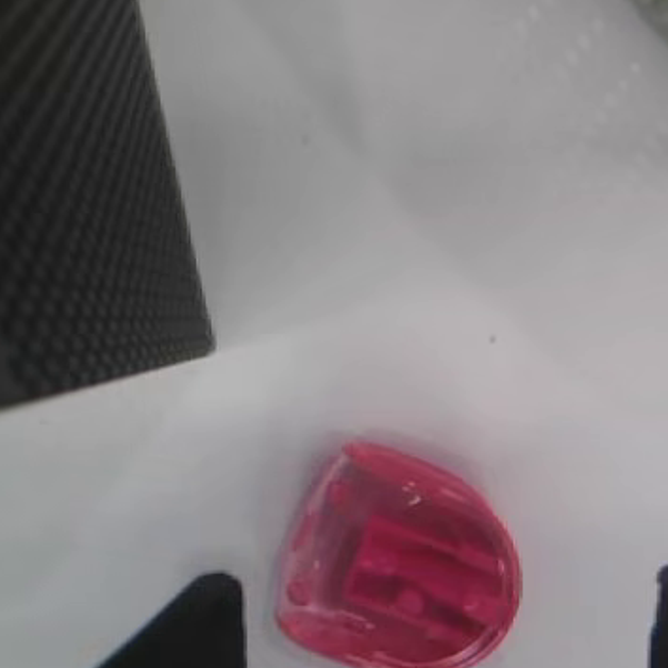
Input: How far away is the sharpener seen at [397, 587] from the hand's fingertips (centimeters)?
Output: roughly 3.8 centimeters
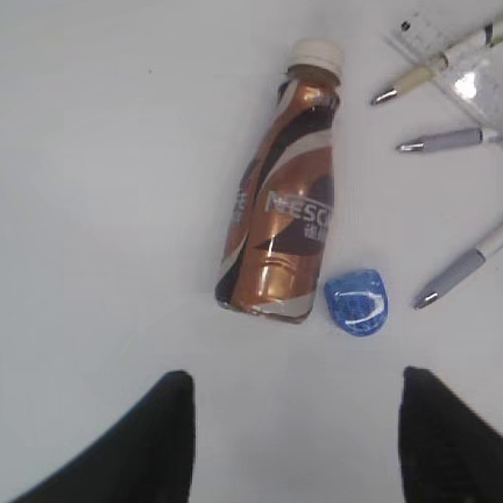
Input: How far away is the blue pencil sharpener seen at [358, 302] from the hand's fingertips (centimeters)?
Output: roughly 23.9 centimeters
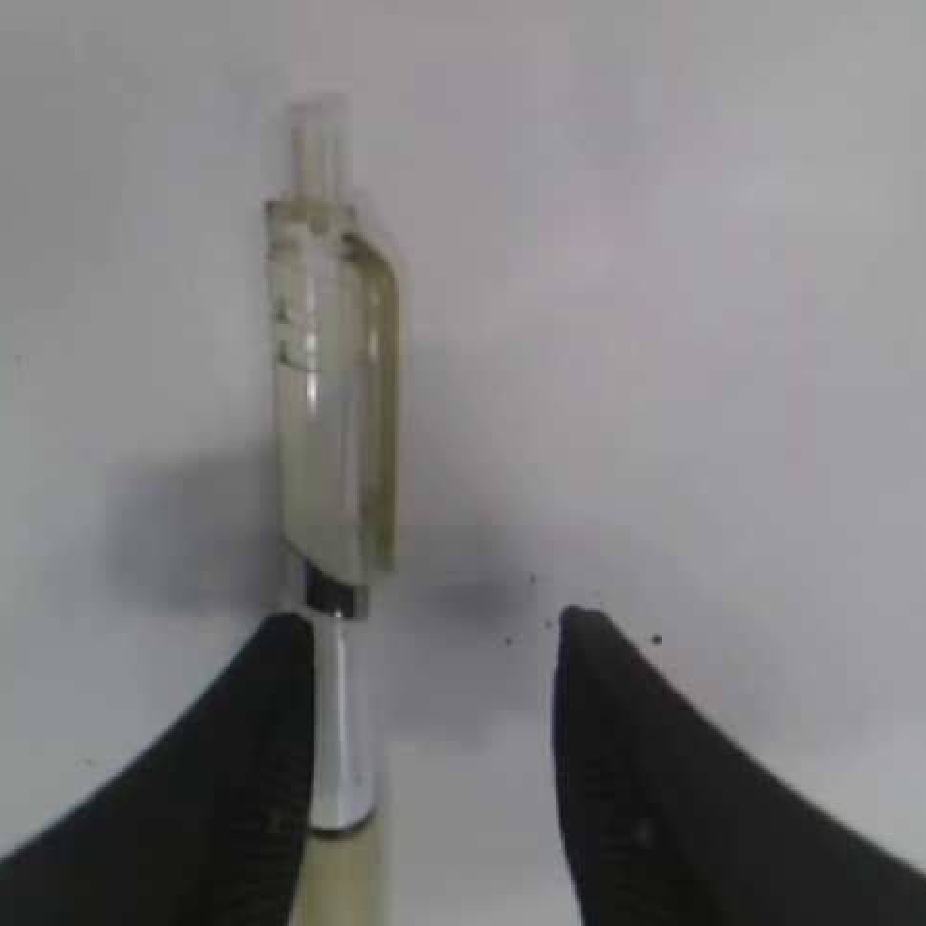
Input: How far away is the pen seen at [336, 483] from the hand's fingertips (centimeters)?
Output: roughly 2.8 centimeters
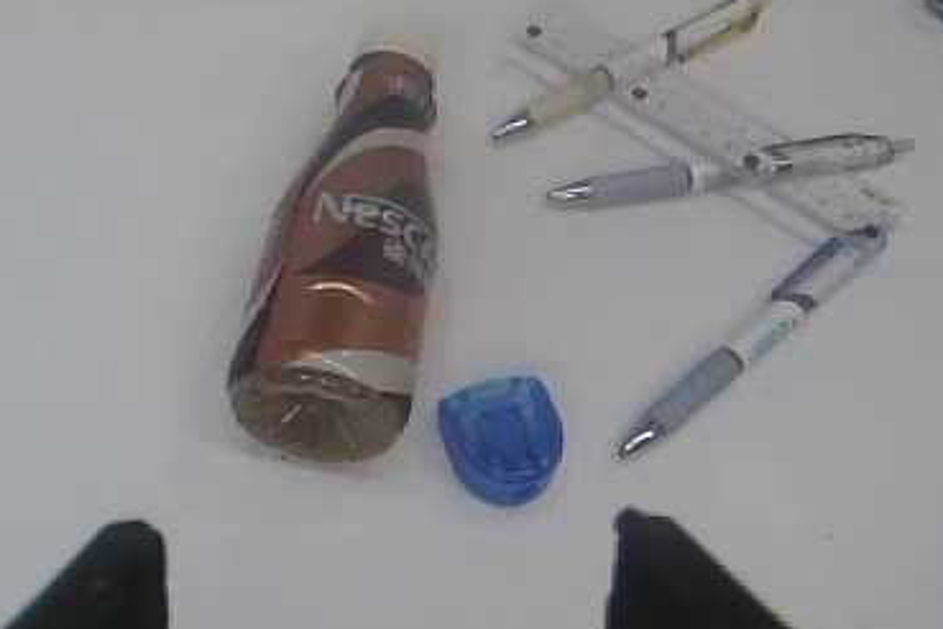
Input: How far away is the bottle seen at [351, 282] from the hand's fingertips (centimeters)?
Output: roughly 26.4 centimeters
